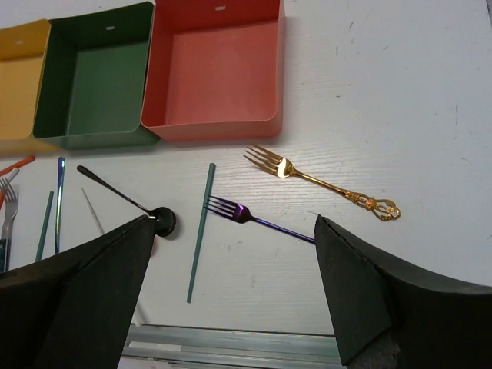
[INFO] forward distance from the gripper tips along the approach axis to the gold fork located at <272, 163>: 20.0 centimetres.
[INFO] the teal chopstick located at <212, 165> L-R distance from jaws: Left 4.2 centimetres.
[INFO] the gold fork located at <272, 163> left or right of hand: Right.
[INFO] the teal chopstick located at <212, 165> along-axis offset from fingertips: 21.0 centimetres.
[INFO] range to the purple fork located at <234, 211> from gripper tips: 25.4 centimetres.
